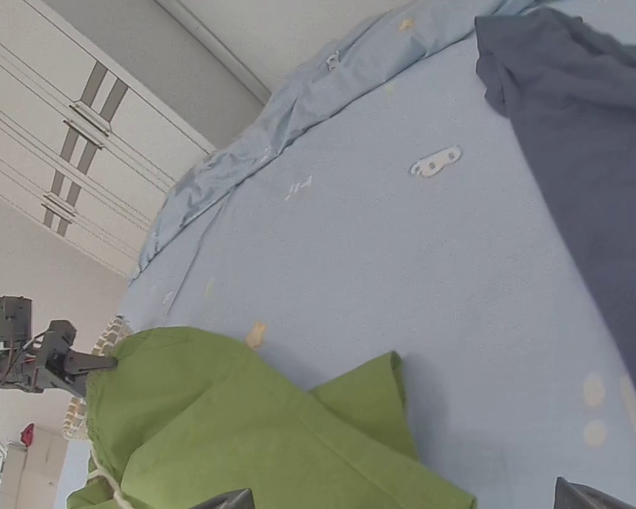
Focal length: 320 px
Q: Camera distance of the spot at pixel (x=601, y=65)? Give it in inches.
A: About 7.0 inches
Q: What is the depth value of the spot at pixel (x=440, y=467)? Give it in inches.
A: About 4.9 inches
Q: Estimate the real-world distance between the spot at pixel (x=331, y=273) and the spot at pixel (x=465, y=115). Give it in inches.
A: About 8.3 inches
